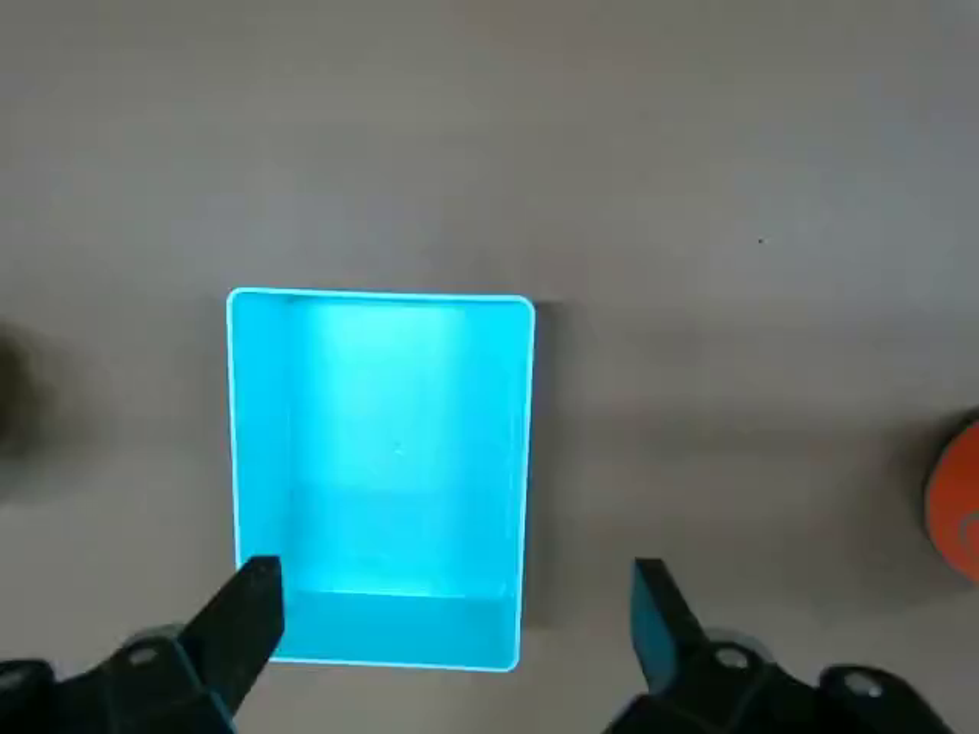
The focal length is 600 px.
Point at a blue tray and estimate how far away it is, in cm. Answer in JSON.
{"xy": [383, 404], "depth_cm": 57.6}
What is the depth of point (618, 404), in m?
0.574
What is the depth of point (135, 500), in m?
0.598
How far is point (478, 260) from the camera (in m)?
0.555
